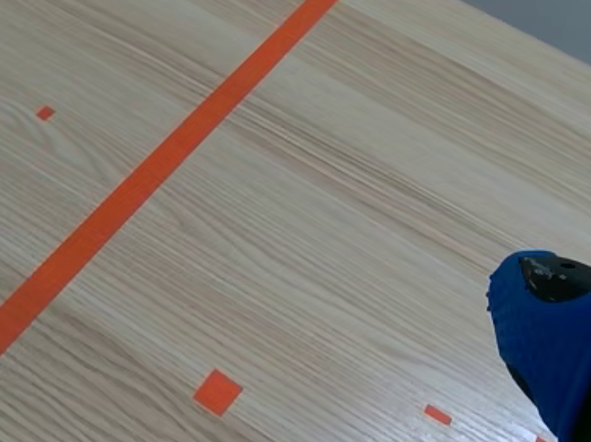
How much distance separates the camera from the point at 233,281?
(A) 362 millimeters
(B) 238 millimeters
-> A
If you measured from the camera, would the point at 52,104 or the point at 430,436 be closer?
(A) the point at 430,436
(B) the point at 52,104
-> A
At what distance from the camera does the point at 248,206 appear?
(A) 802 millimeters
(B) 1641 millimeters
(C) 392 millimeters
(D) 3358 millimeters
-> C
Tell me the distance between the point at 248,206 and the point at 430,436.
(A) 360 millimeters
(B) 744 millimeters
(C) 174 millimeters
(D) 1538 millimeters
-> C
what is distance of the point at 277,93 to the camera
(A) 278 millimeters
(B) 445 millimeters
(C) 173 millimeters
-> B
